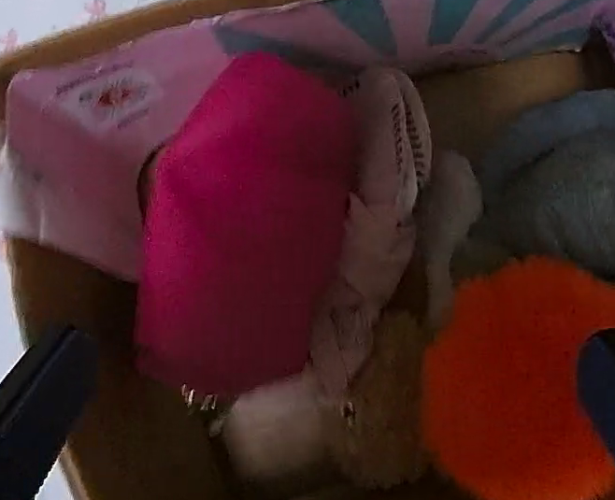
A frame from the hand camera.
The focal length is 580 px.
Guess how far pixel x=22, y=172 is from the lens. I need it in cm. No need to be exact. Looks like 13 centimetres.
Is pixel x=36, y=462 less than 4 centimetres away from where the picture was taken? no
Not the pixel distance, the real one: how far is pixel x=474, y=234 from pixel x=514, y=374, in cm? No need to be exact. Estimated: 6 centimetres.
